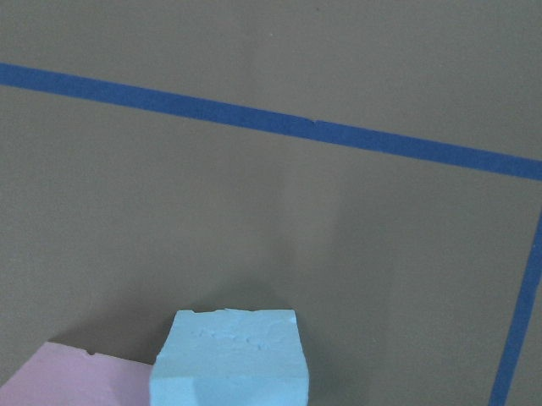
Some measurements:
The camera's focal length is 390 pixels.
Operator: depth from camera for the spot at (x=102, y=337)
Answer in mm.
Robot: The spot at (x=102, y=337) sits about 205 mm away.
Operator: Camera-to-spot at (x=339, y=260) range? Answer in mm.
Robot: 205 mm from the camera.
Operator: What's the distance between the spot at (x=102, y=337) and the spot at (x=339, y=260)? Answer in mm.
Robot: Around 130 mm, point to point.
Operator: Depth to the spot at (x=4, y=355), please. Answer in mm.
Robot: About 205 mm from the camera.
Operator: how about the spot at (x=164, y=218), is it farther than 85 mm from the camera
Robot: Yep
